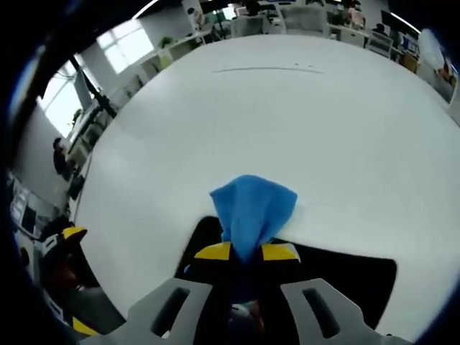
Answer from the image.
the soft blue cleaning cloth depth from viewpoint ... 10.6 centimeters.
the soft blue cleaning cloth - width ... 5.7 centimeters.
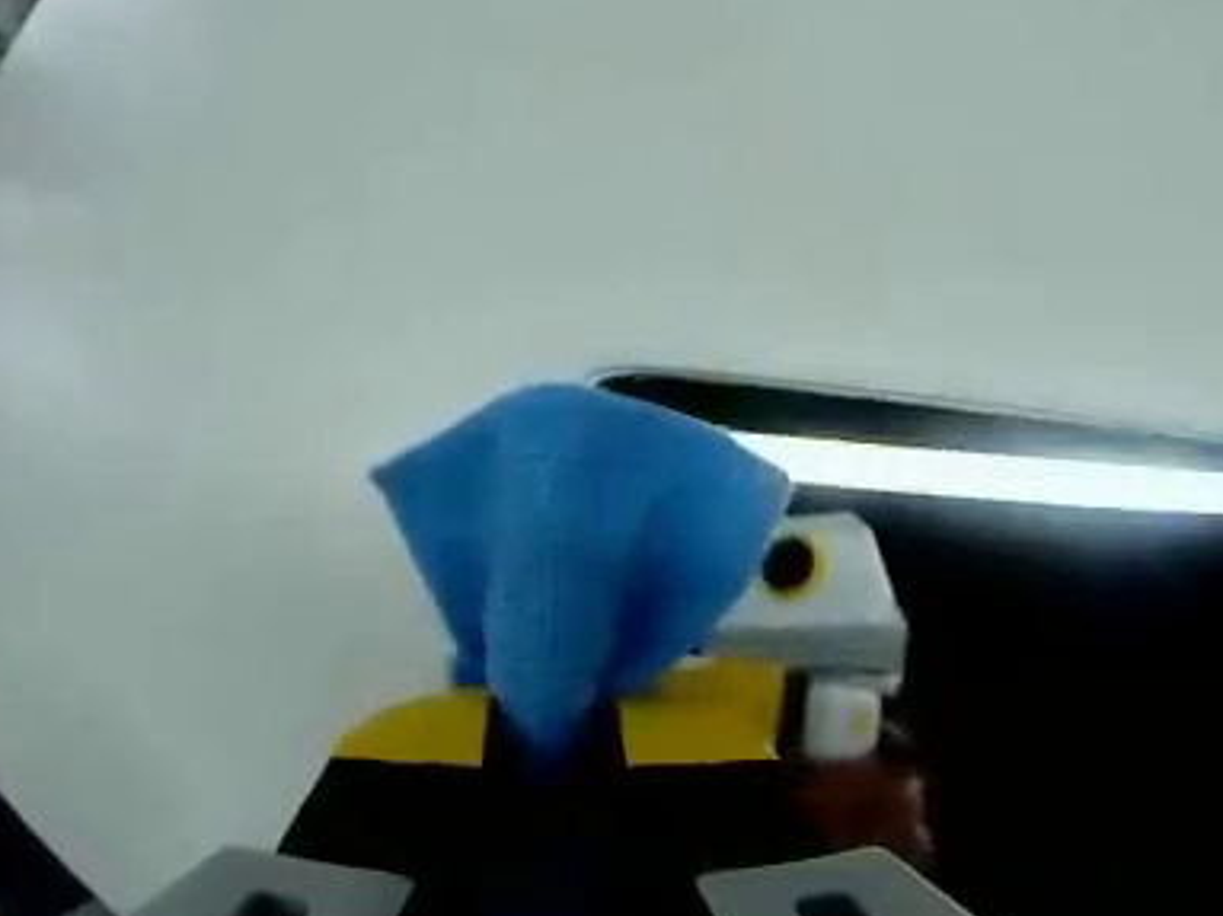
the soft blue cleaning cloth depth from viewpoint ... 10.4 centimeters.
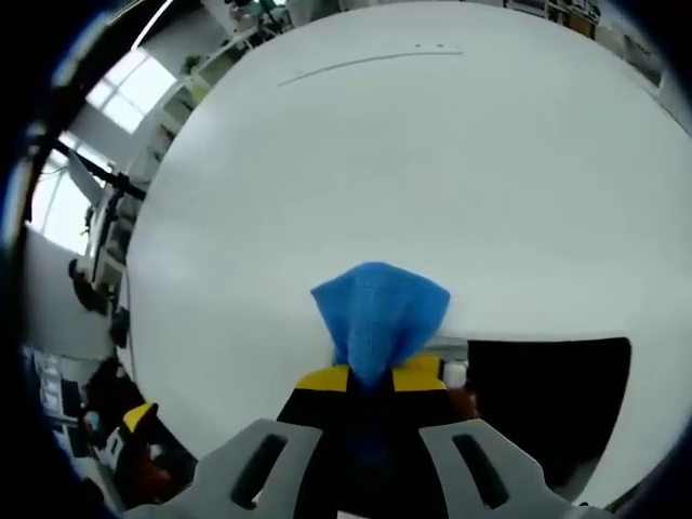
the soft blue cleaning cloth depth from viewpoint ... 10.1 centimeters.
